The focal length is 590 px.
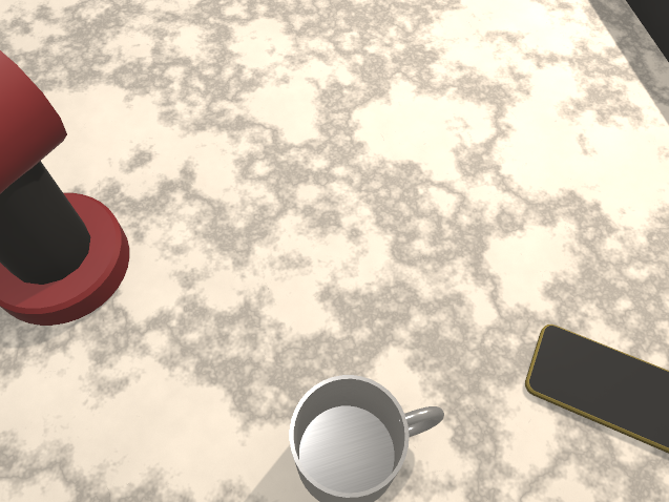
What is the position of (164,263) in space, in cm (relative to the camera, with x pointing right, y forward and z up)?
(-17.1, 59.0, -1.2)

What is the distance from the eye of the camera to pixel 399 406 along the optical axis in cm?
43.6

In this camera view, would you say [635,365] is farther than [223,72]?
No

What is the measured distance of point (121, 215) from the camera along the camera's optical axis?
2.023 feet

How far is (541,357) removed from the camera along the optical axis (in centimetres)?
53.4

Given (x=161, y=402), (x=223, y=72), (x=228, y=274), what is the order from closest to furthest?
(x=161, y=402) → (x=228, y=274) → (x=223, y=72)

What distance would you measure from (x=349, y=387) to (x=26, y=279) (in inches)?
12.20

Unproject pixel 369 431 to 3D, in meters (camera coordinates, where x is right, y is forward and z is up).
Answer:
(0.030, 0.506, -0.155)

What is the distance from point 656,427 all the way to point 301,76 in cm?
52.8

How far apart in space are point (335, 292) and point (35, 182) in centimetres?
27.8

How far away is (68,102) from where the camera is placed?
0.693 meters

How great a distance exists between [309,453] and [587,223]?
1.210ft

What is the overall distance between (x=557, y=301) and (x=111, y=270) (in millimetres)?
427

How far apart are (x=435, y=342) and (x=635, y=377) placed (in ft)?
0.589

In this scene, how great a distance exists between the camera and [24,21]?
760 mm

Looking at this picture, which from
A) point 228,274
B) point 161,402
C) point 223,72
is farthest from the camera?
point 223,72

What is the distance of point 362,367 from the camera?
1.765 feet

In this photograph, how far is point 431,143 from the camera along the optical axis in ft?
2.183

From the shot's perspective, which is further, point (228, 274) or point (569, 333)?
point (228, 274)

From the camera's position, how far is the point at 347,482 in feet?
1.594

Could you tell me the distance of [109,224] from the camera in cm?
57.0

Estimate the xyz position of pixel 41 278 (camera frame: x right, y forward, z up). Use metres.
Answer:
(-0.264, 0.530, -0.025)
